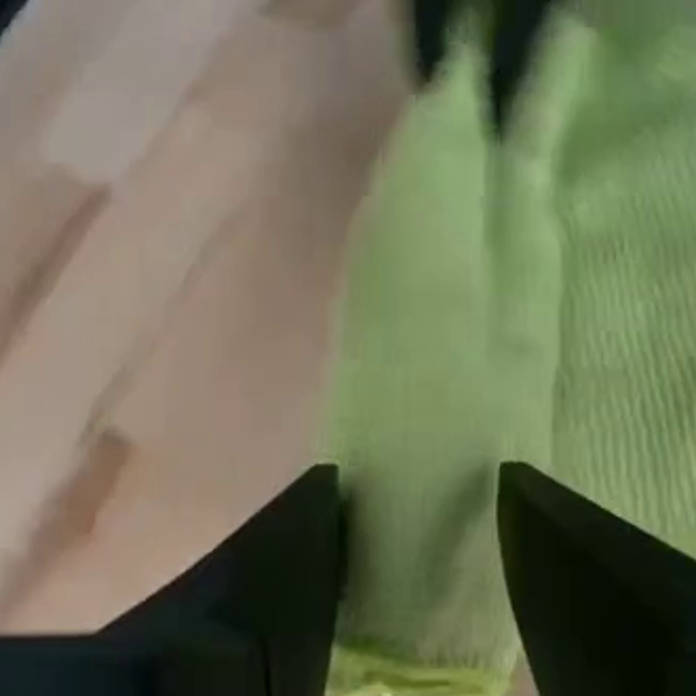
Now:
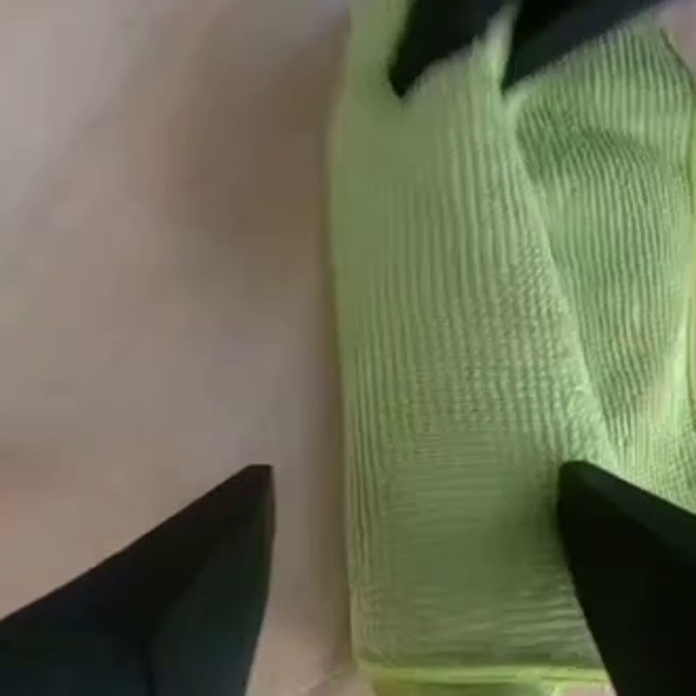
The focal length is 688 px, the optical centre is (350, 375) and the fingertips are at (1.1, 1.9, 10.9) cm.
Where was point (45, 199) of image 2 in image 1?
[194, 281]
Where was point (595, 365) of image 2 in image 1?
[662, 351]
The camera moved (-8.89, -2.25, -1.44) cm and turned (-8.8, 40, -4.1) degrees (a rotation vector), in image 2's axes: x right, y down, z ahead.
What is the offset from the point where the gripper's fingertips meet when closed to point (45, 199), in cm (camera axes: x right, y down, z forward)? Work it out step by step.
Same point in image 1: (194, 281)
Lens distortion: small
Without the rotation = (194, 281) rotated by (8.8, -40, 4.1) degrees = (-568, 24)
Parallax in x = -568 - 45 = -613 px
Pixels from centre = -568 - 350 = -918 px
Depth = (focal length · move right - pixels from centre · move ahead) / parallax = (688 · (-8.89) - (-918) · (-1.44)) / (-613) = (-6116.32 - 1321.92) / (-613) = -7438.24 / (-613) = 12.1 cm
Right of the camera = (x - centre x) · depth / focal length = (45 - 350) · 12.1 / 688 = -5.4 cm
Down from the camera = (y - centre y) · depth / focal length = (199 - 375) · 12.1 / 688 = -3.1 cm
From the fingertips = (right, down, depth) - fingertips = (-5.4, -3.1, 12.1) - (1.1, 1.9, 10.9) = (-6.5, -5.0, 1.2) cm
Between the fingers? no
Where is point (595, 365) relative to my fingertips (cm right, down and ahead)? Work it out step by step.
Same point in image 1: (662, 351)
Lens distortion: small
Without the rotation = (662, 351) rotated by (8.8, -40, 4.1) degrees = (163, 248)
Parallax in x = 163 - 595 = -432 px
Pixels from centre = 163 - 350 = -187 px
Depth = (focal length · move right - pixels from centre · move ahead) / parallax = (688 · (-8.89) - (-187) · (-1.44)) / (-432) = (-6116.32 - 269.28) / (-432) = -6385.6 / (-432) = 14.8 cm
Right of the camera = (x - centre x) · depth / focal length = (595 - 350) · 14.8 / 688 = 5.3 cm
Down from the camera = (y - centre y) · depth / focal length = (365 - 375) · 14.8 / 688 = -0.2 cm
From the fingertips = (right, down, depth) - fingertips = (5.3, -0.2, 14.8) - (1.1, 1.9, 10.9) = (4.2, -2.1, 3.9) cm
Between the fingers? no
